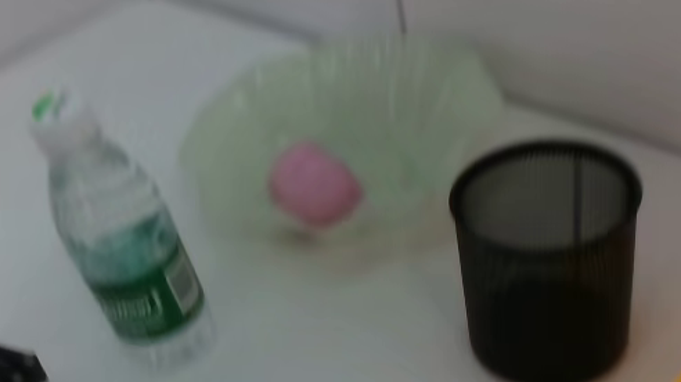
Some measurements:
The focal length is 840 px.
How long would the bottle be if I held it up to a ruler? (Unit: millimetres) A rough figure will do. 174 mm end to end.
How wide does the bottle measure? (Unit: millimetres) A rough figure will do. Looks like 59 mm.
